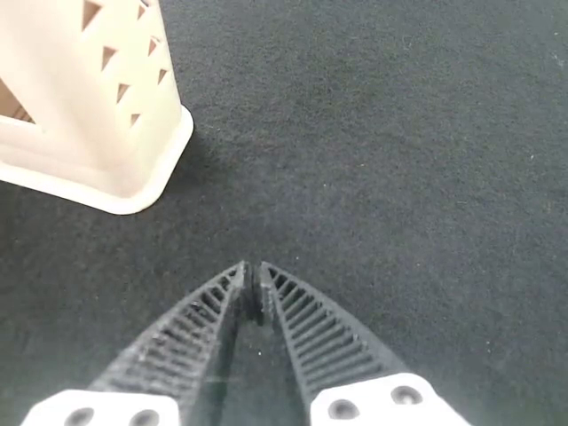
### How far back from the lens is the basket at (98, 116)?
0.138 metres

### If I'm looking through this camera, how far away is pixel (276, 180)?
0.195 metres

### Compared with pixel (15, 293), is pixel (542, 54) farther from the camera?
yes

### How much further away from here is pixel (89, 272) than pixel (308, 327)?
0.069 metres

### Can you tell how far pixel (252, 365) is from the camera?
0.155 metres

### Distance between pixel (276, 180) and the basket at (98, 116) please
0.085 metres

